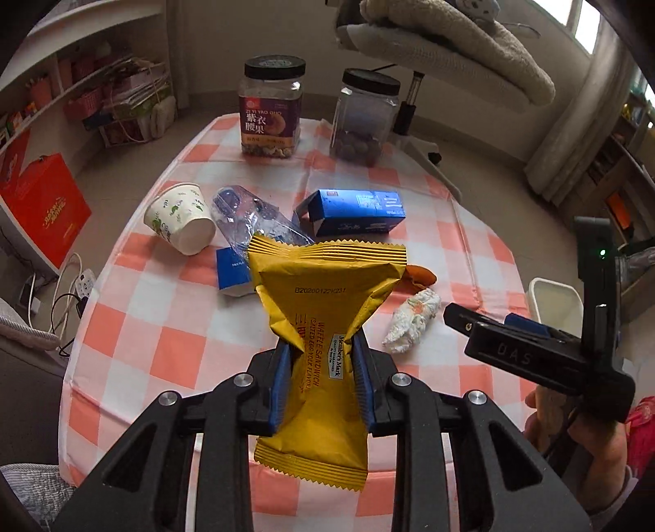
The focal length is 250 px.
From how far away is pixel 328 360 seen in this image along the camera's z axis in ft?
0.365

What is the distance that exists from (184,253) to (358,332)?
0.241m

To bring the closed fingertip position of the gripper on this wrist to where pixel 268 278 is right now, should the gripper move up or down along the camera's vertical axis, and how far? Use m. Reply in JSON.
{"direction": "up", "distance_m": 0.032}

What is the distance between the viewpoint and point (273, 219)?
9.78 inches

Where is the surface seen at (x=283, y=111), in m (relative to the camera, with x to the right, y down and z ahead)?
(-0.058, -0.239, 0.320)

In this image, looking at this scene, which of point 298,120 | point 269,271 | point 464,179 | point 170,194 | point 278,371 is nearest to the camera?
point 278,371

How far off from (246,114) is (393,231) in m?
0.288

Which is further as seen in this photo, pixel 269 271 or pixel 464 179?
pixel 464 179

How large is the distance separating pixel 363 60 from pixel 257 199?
111.3 centimetres

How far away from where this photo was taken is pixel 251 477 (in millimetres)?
165

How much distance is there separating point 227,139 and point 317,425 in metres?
0.491

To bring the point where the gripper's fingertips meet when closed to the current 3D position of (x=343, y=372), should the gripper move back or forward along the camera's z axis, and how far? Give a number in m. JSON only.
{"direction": "back", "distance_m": 0.022}

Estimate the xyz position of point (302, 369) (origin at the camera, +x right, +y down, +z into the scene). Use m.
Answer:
(-0.009, 0.045, 0.110)

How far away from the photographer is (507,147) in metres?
1.076

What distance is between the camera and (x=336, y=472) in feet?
0.289

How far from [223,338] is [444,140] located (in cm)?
143.5

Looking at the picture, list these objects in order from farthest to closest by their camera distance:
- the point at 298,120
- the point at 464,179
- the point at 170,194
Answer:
the point at 464,179, the point at 298,120, the point at 170,194

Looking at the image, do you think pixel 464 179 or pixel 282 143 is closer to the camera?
pixel 282 143

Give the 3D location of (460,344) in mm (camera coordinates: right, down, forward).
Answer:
(167, 89, 263)

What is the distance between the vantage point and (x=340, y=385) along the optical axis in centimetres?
10.7

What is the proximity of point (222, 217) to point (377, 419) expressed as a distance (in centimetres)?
25.5

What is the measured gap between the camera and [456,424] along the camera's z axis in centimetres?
6.2

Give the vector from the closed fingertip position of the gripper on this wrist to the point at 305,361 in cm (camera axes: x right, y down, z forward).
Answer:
(-0.8, 0.7, -1.9)

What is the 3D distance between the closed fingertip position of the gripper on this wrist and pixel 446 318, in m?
0.110

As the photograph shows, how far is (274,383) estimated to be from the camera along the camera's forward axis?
0.254 ft

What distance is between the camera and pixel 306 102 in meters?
1.076
